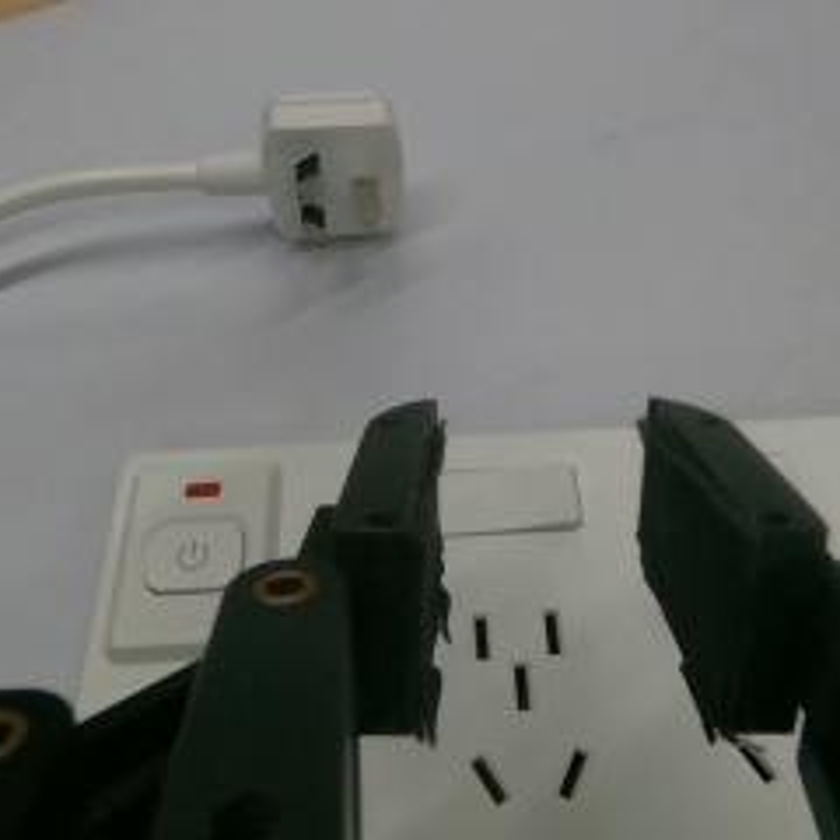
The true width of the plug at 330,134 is 36 mm.
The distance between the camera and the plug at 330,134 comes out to 194 mm.
